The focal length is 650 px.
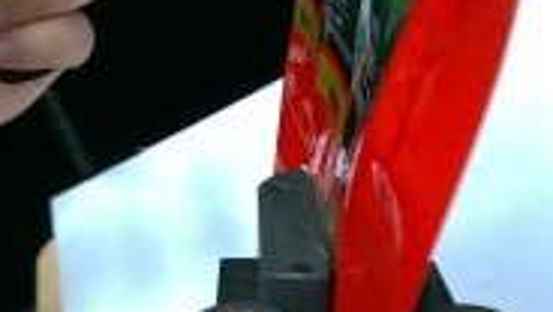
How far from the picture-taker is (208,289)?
27.8 cm

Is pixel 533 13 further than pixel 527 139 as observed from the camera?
Yes

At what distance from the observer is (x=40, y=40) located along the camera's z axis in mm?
218

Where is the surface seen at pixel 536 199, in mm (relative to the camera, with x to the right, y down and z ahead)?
(98, 17, 247)

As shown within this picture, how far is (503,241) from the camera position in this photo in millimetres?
236

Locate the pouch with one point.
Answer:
(389, 112)

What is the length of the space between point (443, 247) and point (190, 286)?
0.110 meters

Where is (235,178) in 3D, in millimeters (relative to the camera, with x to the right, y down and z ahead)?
(-21, 12, 338)

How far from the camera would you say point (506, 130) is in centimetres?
28.4

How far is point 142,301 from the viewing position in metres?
0.288

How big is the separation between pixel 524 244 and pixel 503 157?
0.169 ft

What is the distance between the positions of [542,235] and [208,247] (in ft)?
0.475

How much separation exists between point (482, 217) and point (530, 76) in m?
0.093

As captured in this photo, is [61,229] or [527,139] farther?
[61,229]

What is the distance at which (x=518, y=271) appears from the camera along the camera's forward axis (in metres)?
0.223

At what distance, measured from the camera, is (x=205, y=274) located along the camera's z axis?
0.938ft

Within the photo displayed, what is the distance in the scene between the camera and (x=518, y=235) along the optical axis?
236 millimetres
